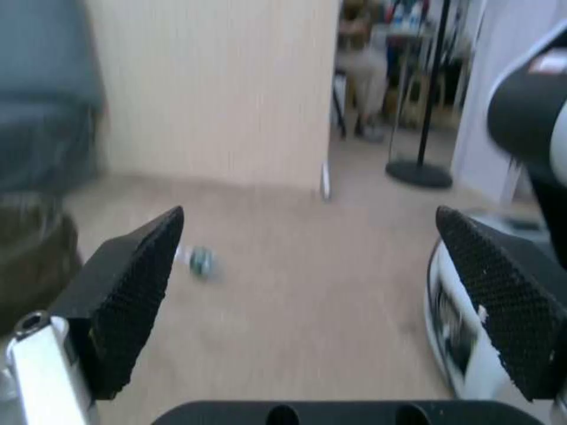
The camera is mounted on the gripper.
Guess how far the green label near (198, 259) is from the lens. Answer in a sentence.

Relative to the camera, the green label near (198, 259) sits at a depth of 0.886 m.

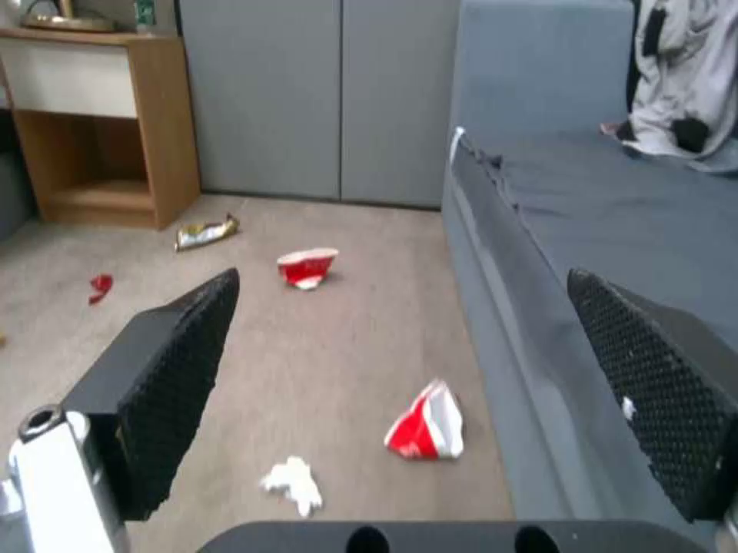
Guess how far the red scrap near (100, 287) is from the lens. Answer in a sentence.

Relative to the camera, the red scrap near (100, 287) sits at a depth of 0.958 m.

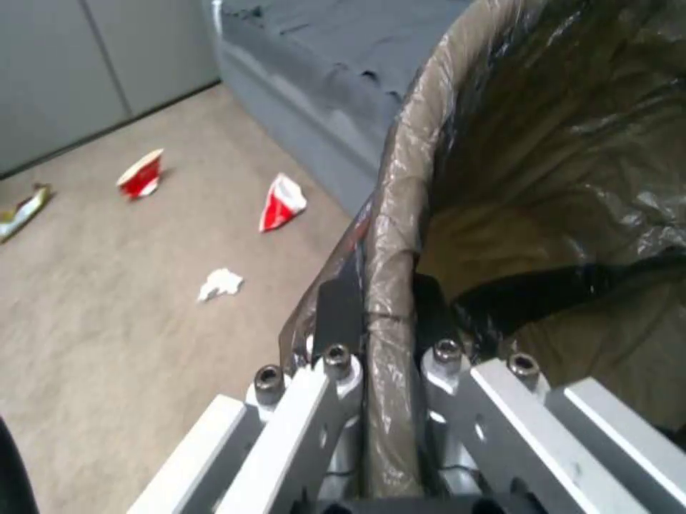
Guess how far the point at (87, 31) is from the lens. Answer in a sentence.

Relative to the camera, the point at (87, 31) sits at a depth of 1.282 m.

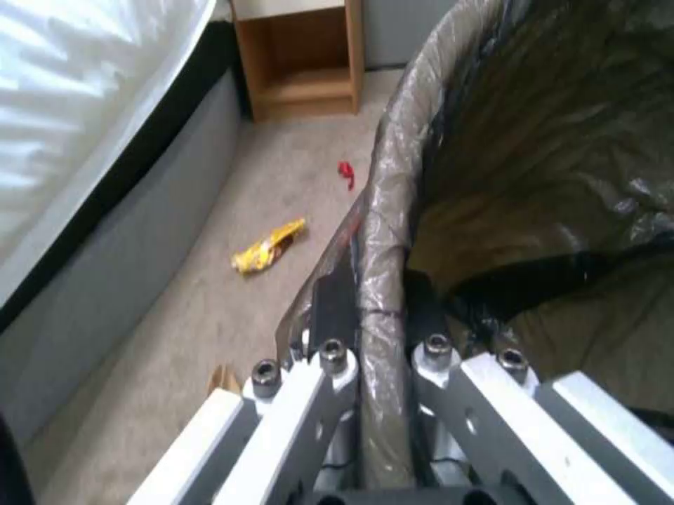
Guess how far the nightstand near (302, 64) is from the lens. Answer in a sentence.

Relative to the camera, the nightstand near (302, 64) sits at a depth of 1.408 m.

